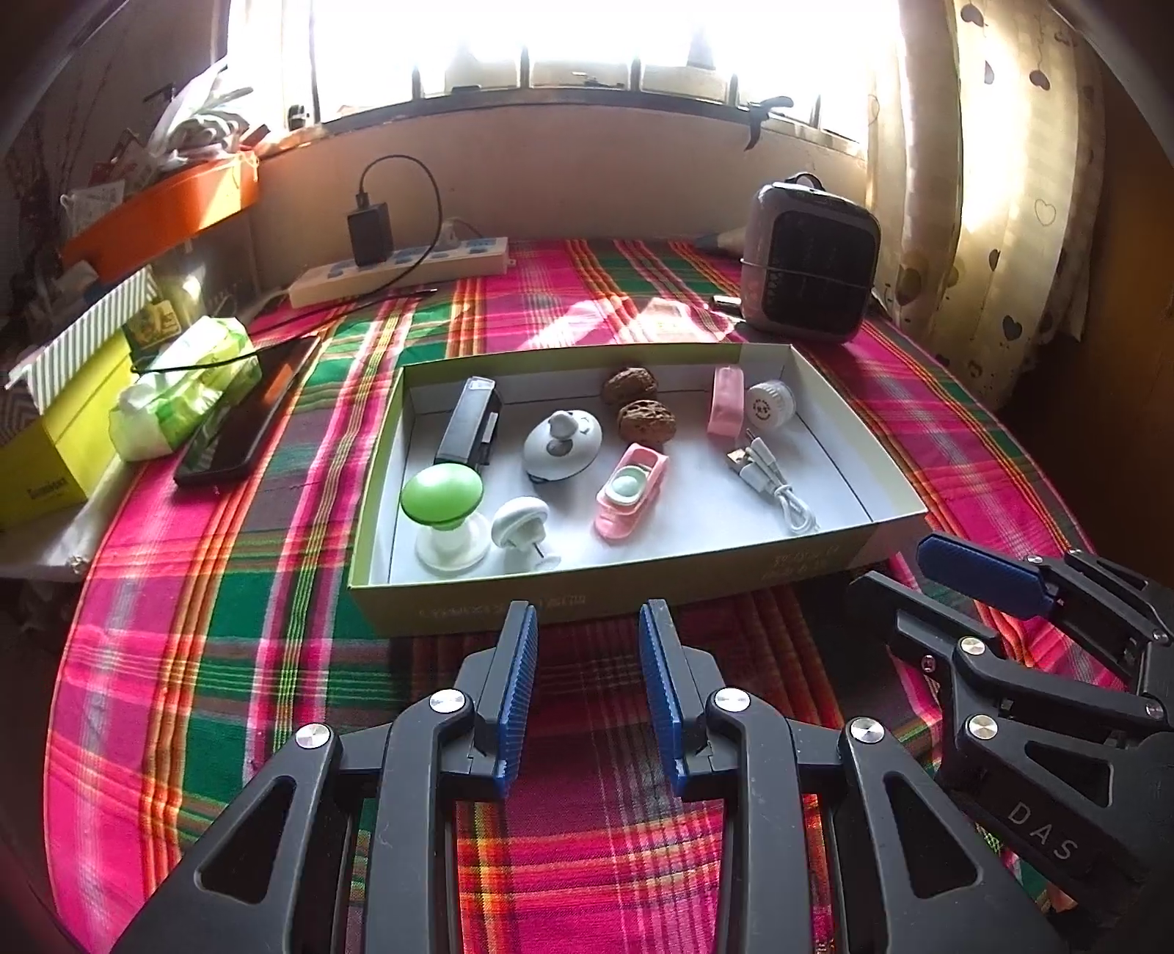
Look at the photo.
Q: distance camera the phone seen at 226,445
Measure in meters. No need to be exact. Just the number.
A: 0.23
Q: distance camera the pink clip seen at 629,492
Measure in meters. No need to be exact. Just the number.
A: 0.18
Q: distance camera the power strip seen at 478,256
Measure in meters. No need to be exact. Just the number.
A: 0.41
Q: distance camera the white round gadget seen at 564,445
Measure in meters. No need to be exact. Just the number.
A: 0.20
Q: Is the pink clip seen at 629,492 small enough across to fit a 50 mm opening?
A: Yes
